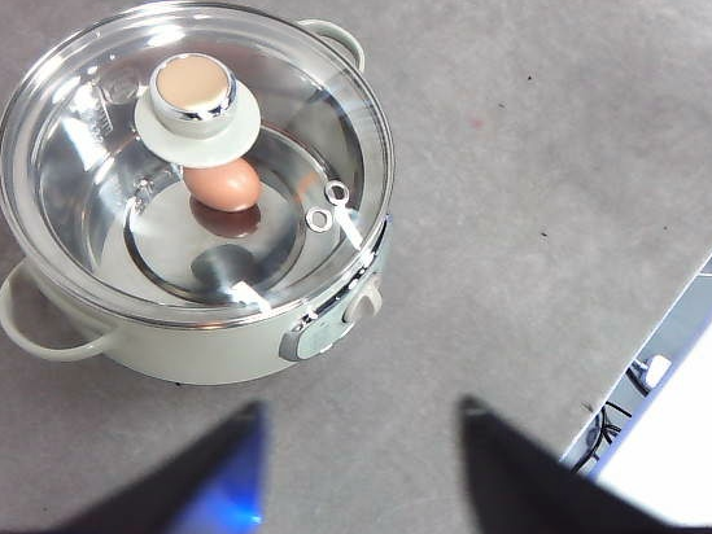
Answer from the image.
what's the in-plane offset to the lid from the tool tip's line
Left by 7.4 in; up by 0.1 in

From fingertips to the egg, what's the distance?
11.5 in

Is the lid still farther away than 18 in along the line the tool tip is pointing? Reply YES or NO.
NO

